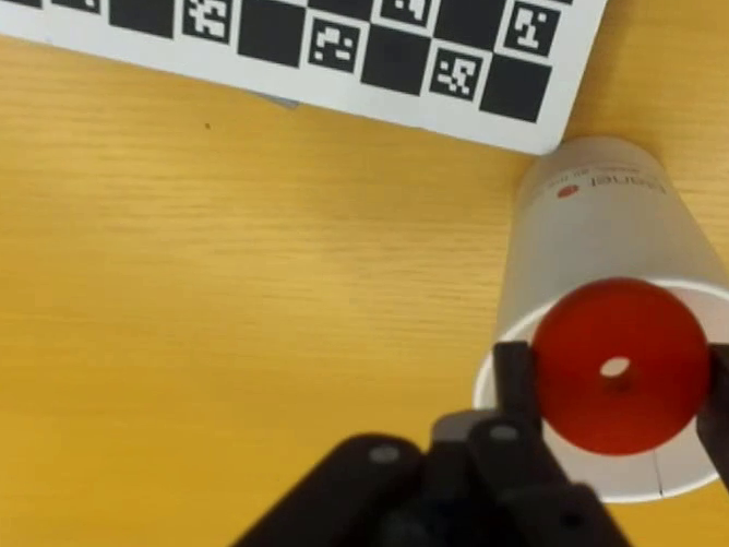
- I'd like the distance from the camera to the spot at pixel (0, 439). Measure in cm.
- about 42.5 centimeters
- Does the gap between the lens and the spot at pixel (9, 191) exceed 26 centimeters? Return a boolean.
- true
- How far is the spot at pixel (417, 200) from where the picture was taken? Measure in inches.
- about 12.4 inches
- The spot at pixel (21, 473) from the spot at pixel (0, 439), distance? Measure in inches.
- about 1.0 inches
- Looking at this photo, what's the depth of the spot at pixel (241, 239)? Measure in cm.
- about 33.7 centimeters
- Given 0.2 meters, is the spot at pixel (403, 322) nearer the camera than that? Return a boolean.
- false
